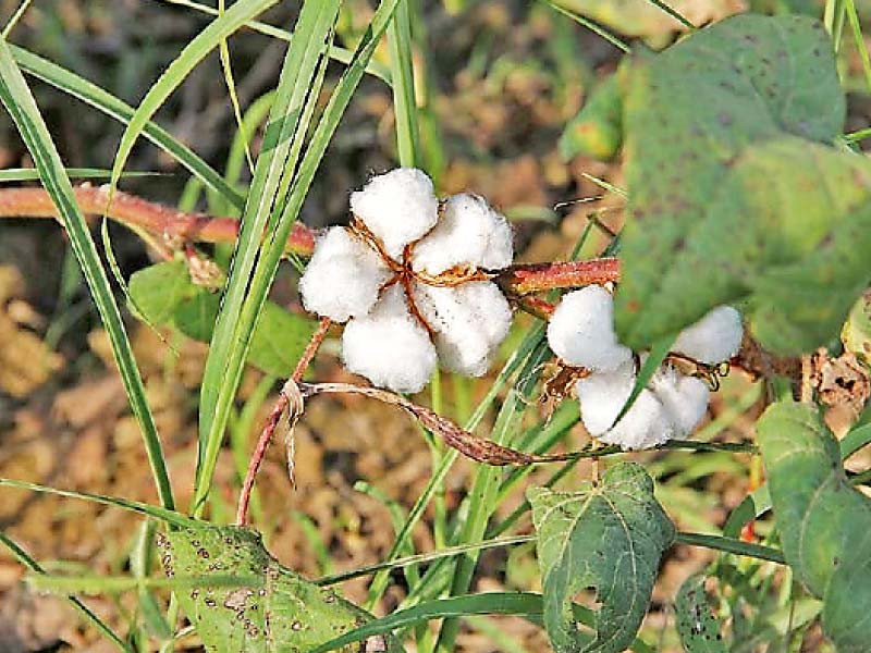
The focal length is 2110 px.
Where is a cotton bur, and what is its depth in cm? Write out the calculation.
Position in the image: (413, 281)
Endpoints: (402, 168), (421, 387)
Size in pixels = sqrt((421 - 402)**2 + (387 - 168)**2) = 220 px
Physical size ~ 6.7 cm
Depth = focal length * physical size / size in pixels = 2110 * 6.7 / 220 = 64.3 cm
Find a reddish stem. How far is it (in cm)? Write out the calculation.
Position in the image: (275, 420)
Endpoints: (236, 522), (323, 318)
Size in pixels = sqrt((323 - 236)**2 + (522 - 318)**2) = 222 px
Physical size ~ 6.9 cm
Depth = focal length * physical size / size in pixels = 2110 * 6.9 / 222 = 65.6 cm
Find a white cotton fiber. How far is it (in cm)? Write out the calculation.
Position in the image: (390, 345)
Endpoints: (370, 312), (417, 391)
Size in pixels = sqrt((417 - 370)**2 + (391 - 312)**2) = 92 px
Physical size ~ 2.8 cm
Depth = focal length * physical size / size in pixels = 2110 * 2.8 / 92 = 64.2 cm
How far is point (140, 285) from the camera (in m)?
0.78
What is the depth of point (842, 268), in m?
0.49
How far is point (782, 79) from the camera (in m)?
0.54
